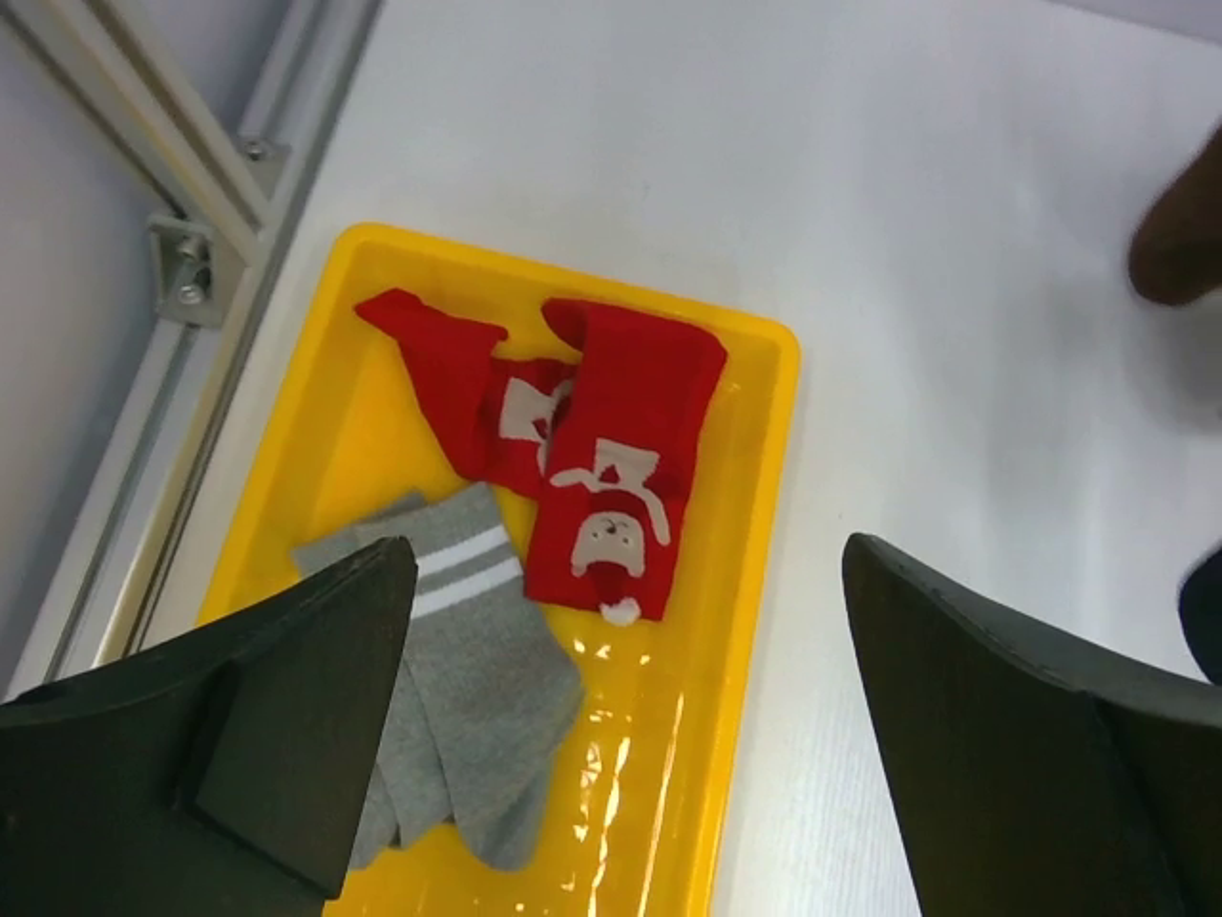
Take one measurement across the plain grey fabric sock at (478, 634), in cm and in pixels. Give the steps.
Real size ≈ 16.5 cm
Endpoints: (433, 504), (542, 820)
Size in the image = sqrt((542 - 433)^2 + (820 - 504)^2) = 334 px
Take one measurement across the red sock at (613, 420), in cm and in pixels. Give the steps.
Real size ≈ 15.4 cm
Endpoints: (570, 603), (639, 313)
Size in the image = sqrt((639 - 570)^2 + (603 - 313)^2) = 298 px
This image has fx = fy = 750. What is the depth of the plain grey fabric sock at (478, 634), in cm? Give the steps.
Distance = focal length * real size / size in the image = 750 * 16.5 / 334 = 37.1 cm
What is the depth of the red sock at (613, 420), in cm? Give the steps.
Distance = focal length * real size / size in the image = 750 * 15.4 / 298 = 38.8 cm
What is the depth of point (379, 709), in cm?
12.9
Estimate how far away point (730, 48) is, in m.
0.51
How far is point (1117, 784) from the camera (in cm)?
6.5
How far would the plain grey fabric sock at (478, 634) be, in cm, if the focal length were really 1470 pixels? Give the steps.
Distance = focal length * real size / size in the image = 1470 * 16.5 / 334 = 72.6 cm
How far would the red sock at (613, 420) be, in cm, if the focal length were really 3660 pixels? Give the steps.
Distance = focal length * real size / size in the image = 3660 * 15.4 / 298 = 189.1 cm
